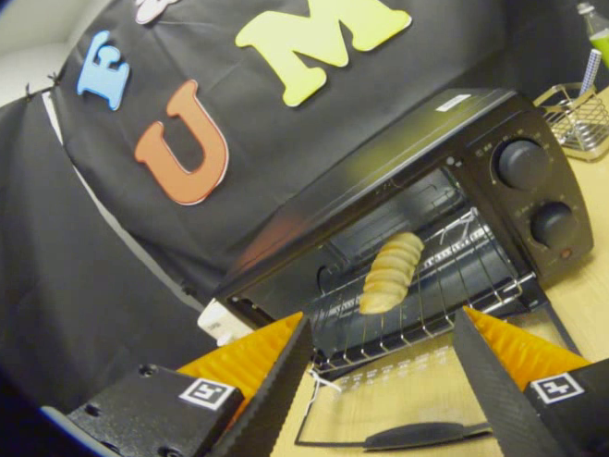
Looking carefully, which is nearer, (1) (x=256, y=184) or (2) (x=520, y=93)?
(2) (x=520, y=93)

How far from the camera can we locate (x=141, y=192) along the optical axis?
848 mm

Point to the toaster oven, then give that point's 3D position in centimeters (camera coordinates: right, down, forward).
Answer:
(430, 203), at (17.0, -3.9, 38.5)

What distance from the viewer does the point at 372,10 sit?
19.32 inches

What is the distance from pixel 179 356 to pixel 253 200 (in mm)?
598

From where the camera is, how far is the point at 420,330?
0.782 ft

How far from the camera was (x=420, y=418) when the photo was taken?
0.194 m

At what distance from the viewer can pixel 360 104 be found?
0.569m

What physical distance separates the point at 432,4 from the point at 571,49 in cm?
33.9

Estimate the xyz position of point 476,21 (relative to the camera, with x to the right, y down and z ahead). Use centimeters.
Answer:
(31.8, -48.8, 40.2)

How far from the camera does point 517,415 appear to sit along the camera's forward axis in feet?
0.178

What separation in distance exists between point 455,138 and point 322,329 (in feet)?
0.895

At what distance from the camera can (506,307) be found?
19.9cm

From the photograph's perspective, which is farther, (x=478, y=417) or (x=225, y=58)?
(x=225, y=58)

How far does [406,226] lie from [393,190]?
0.783 feet

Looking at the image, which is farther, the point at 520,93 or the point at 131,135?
the point at 131,135

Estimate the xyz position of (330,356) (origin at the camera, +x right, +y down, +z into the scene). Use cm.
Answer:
(1.9, 15.6, 29.6)

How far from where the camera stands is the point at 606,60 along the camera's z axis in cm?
18.1
